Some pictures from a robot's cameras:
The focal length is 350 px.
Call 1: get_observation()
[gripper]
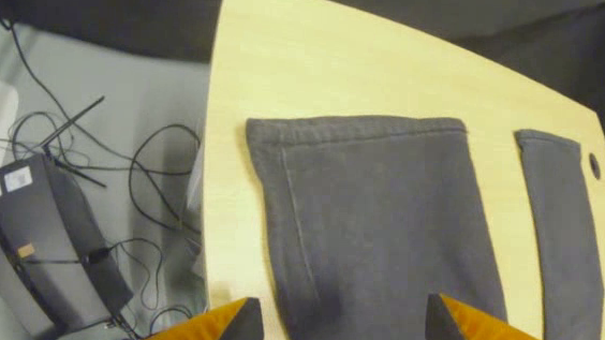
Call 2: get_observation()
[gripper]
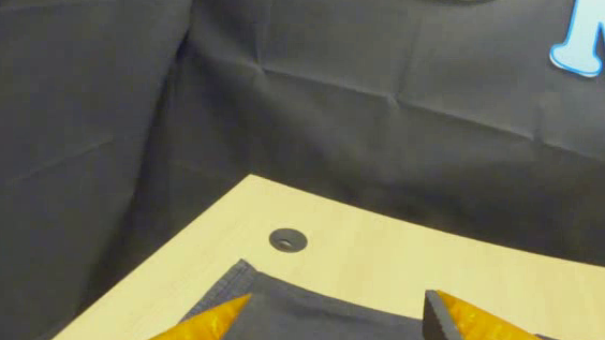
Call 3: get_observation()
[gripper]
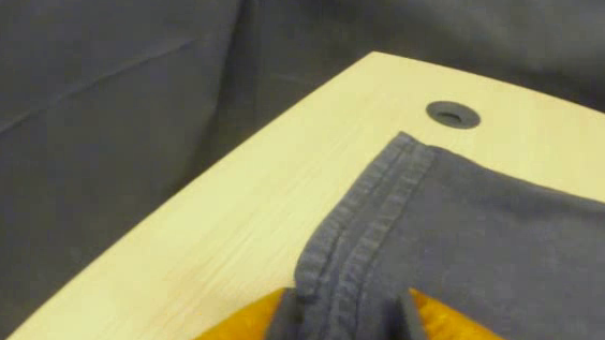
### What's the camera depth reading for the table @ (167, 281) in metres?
approx. 0.176 metres

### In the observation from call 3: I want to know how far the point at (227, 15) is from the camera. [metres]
approx. 0.744 metres

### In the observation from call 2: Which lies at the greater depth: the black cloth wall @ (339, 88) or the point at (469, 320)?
the black cloth wall @ (339, 88)

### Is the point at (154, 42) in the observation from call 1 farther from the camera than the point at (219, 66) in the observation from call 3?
yes

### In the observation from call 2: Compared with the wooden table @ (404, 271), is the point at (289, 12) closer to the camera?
no

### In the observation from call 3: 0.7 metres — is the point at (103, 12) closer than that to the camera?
yes

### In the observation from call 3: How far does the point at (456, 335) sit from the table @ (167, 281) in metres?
approx. 0.152 metres

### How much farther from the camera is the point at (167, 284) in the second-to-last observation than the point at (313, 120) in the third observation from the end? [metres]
0.144 metres

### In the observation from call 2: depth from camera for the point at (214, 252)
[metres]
approx. 0.477 metres

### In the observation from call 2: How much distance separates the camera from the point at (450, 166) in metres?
approx. 0.698 metres

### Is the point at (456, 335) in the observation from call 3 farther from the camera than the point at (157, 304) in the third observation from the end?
no

